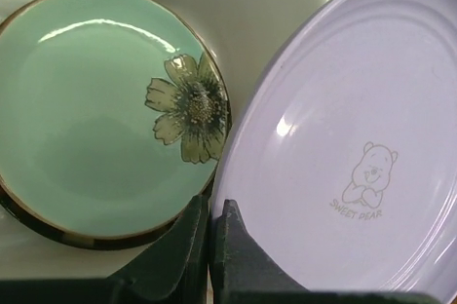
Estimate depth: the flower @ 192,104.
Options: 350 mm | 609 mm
350 mm
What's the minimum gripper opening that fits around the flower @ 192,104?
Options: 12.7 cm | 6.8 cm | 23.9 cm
6.8 cm
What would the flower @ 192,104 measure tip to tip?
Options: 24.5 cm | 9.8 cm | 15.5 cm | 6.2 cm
9.8 cm
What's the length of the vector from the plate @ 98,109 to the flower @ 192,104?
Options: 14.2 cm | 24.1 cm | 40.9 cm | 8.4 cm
8.4 cm
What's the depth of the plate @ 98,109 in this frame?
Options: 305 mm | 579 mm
305 mm
